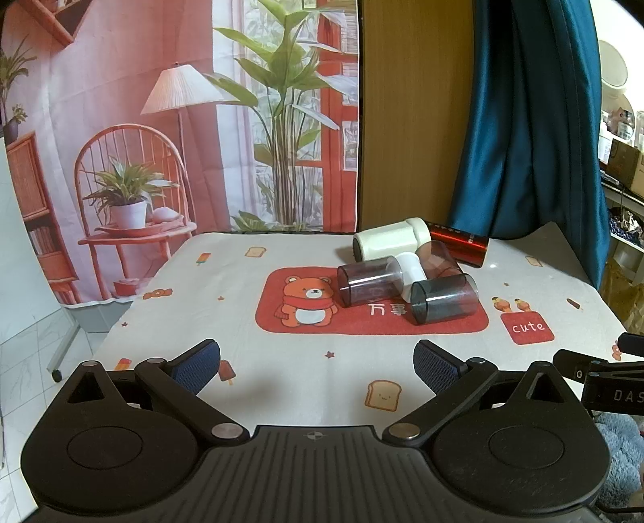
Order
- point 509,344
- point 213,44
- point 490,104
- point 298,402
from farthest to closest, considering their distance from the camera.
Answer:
1. point 213,44
2. point 490,104
3. point 509,344
4. point 298,402

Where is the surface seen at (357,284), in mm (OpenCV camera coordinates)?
(61, 19, 439)

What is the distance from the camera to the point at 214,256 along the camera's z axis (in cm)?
61.2

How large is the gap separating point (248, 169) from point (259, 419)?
0.665 meters

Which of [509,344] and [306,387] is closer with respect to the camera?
[306,387]

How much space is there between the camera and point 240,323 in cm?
43.8

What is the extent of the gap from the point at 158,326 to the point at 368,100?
71.1cm

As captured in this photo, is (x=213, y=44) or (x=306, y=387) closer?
(x=306, y=387)

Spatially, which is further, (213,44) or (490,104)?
(213,44)

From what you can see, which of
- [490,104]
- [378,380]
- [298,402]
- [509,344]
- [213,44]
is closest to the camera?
[298,402]

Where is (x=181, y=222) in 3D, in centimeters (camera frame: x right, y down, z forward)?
(-40.1, -14.6, 83.3)

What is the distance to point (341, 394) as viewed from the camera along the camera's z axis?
332mm

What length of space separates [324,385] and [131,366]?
0.885 feet

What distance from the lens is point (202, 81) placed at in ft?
2.035

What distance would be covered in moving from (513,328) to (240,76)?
811mm

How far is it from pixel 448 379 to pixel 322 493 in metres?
0.076

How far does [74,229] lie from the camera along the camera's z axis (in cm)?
76.6

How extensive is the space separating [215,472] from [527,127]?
69.6 centimetres

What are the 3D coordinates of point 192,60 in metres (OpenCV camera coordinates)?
(-0.314, -0.536, 0.582)

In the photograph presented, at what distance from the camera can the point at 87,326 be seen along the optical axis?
99.9 centimetres

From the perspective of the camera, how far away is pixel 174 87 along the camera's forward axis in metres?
0.614

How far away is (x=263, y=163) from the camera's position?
777 mm

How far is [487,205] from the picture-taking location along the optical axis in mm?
621
